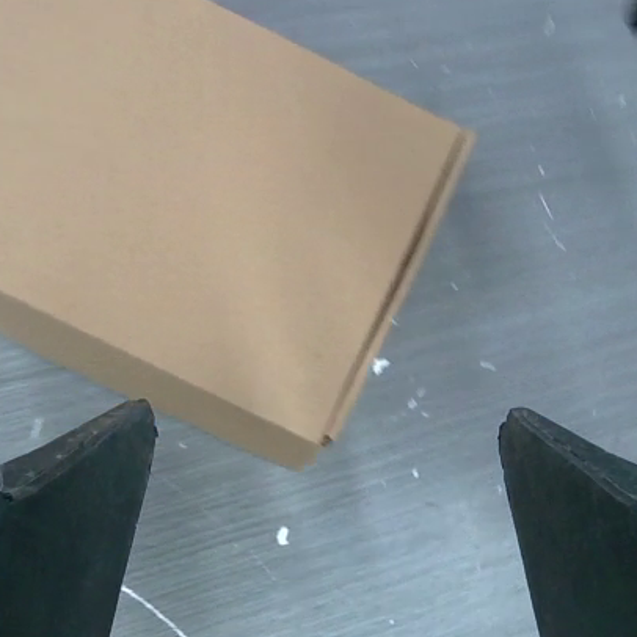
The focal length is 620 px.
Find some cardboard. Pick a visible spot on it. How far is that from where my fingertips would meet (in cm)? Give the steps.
Where the fingertips would meet: pixel (321, 413), depth ≈ 14.9 cm
Cardboard: pixel (87, 159), depth ≈ 28.4 cm
Forward = object depth - fingertip depth = 28.4 - 14.9 = 13.5 cm
Right of the fingertips ≈ -11.1 cm
Down from the fingertips ≈ -10.2 cm
Total distance = √(forward² + right² + down²) = √(13.5² + (-11.1)² + (-10.2)²) = 20.2 cm
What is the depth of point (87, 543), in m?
0.111
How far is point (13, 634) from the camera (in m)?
0.086
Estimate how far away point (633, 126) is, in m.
0.416
